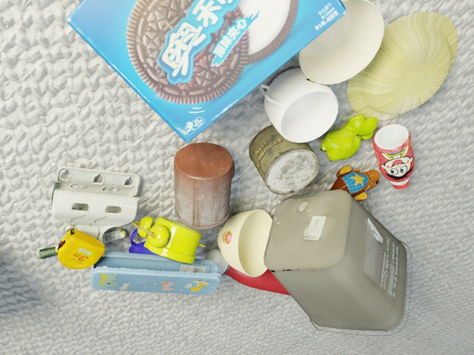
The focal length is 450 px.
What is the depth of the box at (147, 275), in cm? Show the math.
Edges: (92, 269), (221, 276)
True span: about 20.8 cm
Apparent span = sqrt((221 - 92)^2 + (276 - 269)^2) = 129 px
Depth = focal length * true span / apparent span = 450 * 20.8 / 129 = 72.6 cm
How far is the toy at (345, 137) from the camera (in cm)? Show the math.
Edges: (326, 153), (377, 118)
True span: about 10.2 cm
Apparent span = sqrt((377 - 326)^2 + (153 - 118)^2) = 62 px
Depth = focal length * true span / apparent span = 450 * 10.2 / 62 = 74.0 cm
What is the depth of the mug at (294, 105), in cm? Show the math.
Edges: (282, 72), (319, 137)
True span: about 10.7 cm
Apparent span = sqrt((319 - 282)^2 + (137 - 72)^2) = 75 px
Depth = focal length * true span / apparent span = 450 * 10.7 / 75 = 64.2 cm
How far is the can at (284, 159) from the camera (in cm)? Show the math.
Edges: (267, 126), (302, 189)
True span: about 11.3 cm
Apparent span = sqrt((302 - 267)^2 + (189 - 126)^2) = 72 px
Depth = focal length * true span / apparent span = 450 * 11.3 / 72 = 70.6 cm
